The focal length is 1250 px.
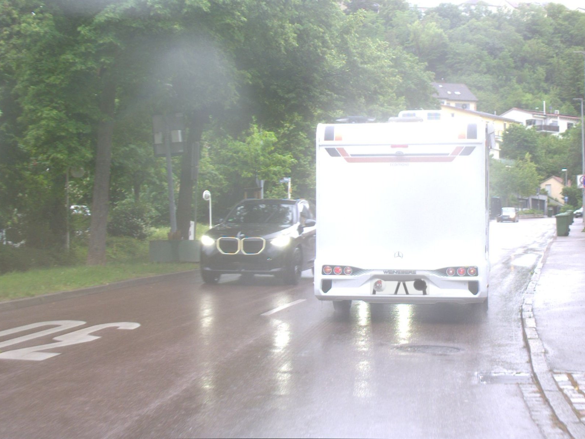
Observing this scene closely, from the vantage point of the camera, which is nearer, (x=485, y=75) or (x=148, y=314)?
(x=485, y=75)

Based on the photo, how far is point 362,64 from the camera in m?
32.8

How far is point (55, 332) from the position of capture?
1485 cm

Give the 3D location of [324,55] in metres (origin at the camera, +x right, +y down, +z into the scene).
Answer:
(0.81, -4.12, 31.67)

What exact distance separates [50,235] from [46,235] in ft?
0.38

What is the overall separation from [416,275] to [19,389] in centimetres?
665

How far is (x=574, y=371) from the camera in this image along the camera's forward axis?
1130 centimetres

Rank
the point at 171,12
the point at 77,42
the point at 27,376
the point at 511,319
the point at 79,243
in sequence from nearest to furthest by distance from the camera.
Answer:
the point at 27,376
the point at 511,319
the point at 171,12
the point at 77,42
the point at 79,243

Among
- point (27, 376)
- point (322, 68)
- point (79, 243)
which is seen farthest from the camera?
point (79, 243)

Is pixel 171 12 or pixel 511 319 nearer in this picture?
pixel 511 319

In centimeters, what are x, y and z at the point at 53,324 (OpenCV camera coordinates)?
(-300, 131, 1572)

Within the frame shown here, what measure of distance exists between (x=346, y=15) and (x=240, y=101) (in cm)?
500

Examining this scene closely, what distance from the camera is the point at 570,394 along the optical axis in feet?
33.4

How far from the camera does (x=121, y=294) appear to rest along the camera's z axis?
21.2 metres

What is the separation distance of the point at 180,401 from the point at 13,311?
8.11 meters

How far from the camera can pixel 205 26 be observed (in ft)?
80.0

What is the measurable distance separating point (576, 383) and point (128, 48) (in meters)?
14.5

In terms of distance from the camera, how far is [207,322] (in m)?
16.5

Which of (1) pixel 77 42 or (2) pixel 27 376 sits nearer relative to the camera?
(2) pixel 27 376

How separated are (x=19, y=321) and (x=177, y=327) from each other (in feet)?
6.98

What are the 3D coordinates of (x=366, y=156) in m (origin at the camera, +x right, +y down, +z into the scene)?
(0.94, -0.79, 15.90)

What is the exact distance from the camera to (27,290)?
18916 millimetres

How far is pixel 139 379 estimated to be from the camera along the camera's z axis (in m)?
11.1
